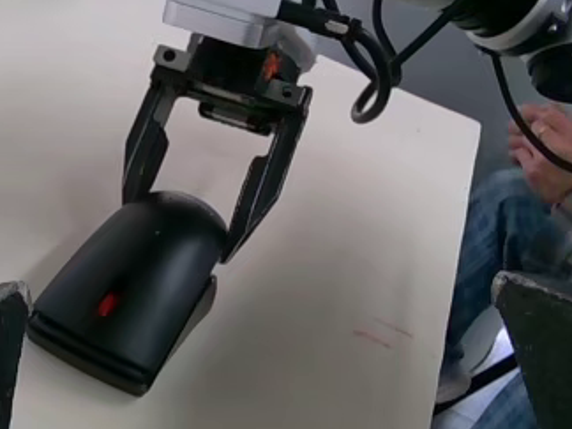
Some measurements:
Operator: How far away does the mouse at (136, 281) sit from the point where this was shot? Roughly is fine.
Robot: about 0.28 metres
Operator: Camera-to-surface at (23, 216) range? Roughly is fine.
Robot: about 0.33 metres
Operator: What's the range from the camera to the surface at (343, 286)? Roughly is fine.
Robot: about 0.39 metres
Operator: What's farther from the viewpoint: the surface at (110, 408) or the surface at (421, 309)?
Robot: the surface at (421, 309)
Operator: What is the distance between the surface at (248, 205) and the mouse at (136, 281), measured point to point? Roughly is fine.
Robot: about 0.08 metres
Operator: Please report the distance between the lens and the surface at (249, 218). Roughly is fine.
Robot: about 0.33 metres
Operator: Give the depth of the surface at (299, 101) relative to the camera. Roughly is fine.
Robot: about 0.33 metres
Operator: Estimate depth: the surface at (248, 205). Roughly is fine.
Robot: about 0.33 metres
